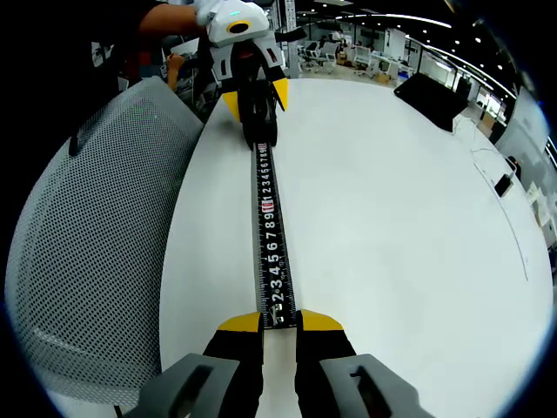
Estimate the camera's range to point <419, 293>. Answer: 12.1 cm
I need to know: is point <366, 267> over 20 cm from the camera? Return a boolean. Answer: false
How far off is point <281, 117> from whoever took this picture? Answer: 28.2 cm
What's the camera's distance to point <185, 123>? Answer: 27.8 cm
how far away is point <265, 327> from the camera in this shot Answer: 10.7 cm
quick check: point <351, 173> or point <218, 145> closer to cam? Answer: point <351, 173>
